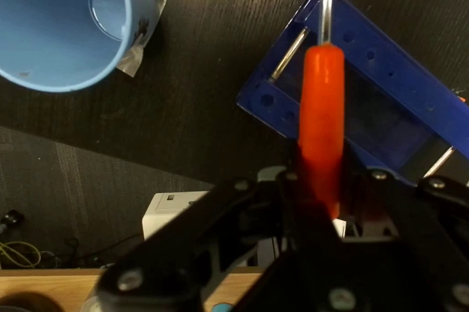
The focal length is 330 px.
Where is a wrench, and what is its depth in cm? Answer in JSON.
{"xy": [323, 94], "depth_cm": 15.2}
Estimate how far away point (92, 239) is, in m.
1.513
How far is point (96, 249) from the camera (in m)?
1.534
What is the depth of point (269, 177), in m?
0.138
